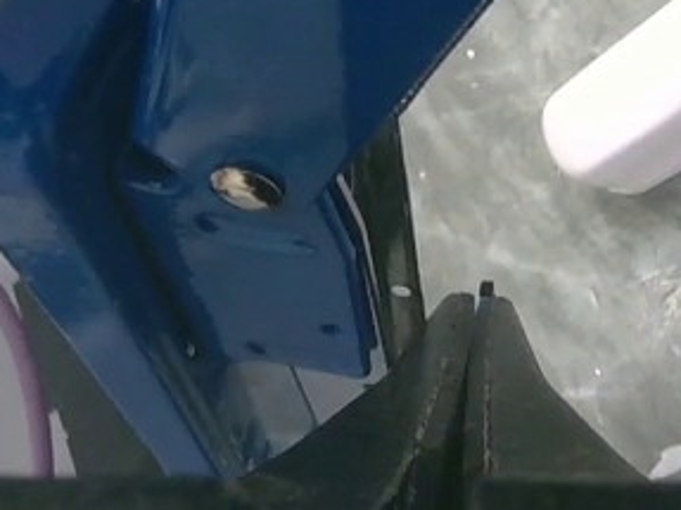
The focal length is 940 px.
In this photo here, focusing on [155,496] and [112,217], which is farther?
[112,217]

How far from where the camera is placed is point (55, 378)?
16.97 inches

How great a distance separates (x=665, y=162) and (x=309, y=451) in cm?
18.6

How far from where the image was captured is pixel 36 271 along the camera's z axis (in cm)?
14.2

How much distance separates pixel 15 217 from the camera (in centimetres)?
13.2

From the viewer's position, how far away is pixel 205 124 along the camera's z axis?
4.73 inches

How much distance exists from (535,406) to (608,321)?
186mm

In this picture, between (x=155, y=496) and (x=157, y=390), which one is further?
(x=157, y=390)

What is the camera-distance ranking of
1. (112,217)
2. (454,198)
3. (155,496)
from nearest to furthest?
(155,496)
(112,217)
(454,198)

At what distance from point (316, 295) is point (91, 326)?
3.4 cm

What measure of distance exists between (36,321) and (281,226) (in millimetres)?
331

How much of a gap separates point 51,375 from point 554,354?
0.242 m

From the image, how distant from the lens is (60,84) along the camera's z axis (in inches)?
4.89

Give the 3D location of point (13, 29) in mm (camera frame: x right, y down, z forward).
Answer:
(-42, -30, 131)

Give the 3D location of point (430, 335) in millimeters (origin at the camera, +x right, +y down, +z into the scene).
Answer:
(12, 11, 126)

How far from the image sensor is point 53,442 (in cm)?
42.8

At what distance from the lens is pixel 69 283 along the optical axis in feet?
0.468

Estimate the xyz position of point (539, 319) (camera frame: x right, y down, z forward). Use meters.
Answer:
(0.062, 0.020, 0.288)

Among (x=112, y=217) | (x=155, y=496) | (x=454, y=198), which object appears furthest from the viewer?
(x=454, y=198)

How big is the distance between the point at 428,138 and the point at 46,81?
20.9cm

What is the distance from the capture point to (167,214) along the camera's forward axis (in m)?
0.141

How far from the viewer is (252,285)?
0.153 meters
